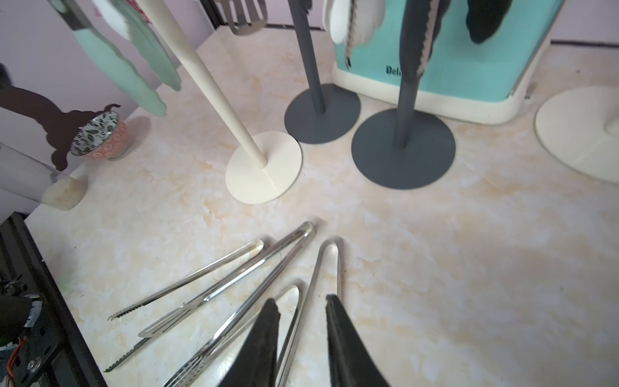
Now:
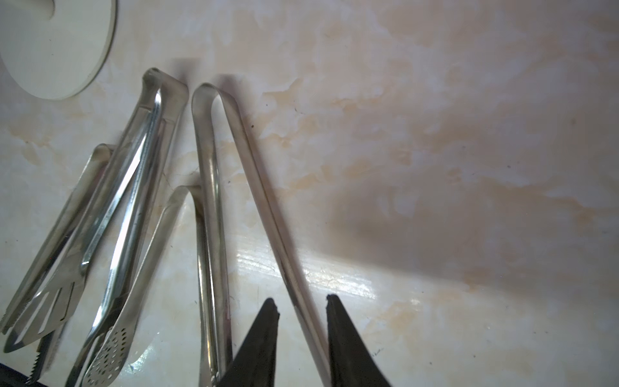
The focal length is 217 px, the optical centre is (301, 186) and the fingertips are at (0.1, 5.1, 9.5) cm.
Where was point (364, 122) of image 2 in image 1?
[412, 303]
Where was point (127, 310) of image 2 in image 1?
[216, 350]
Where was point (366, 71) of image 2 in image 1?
[418, 275]
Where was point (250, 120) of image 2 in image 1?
[345, 267]
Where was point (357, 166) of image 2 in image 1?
[403, 329]
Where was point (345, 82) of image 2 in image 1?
[405, 274]
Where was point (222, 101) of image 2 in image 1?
[337, 251]
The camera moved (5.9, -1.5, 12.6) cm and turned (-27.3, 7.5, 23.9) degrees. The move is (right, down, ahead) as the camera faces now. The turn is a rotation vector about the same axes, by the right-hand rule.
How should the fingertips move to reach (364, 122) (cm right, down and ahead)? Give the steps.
In image 1: (412, 303)
Lens distortion: small, but non-square pixels can throw off triangulation
Depth by eye ≈ 13.5 cm
Right of the camera ≈ 3.9 cm
Down from the camera ≈ -3.7 cm
Offset = (right, down, depth) − fingertips = (3.9, -3.7, 13.5) − (0.1, 5.1, 9.5) = (3.8, -8.8, 4.0) cm
Between the fingers? no
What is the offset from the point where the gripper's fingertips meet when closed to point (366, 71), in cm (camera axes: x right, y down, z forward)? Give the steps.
In image 1: (418, 275)
Lens distortion: small, but non-square pixels can throw off triangulation
Depth by eye ≈ 13.3 cm
Right of the camera ≈ 4.0 cm
Down from the camera ≈ -6.5 cm
Offset = (right, down, depth) − fingertips = (4.0, -6.5, 13.3) − (0.1, 5.1, 9.5) = (3.9, -11.6, 3.8) cm
Between the fingers? no
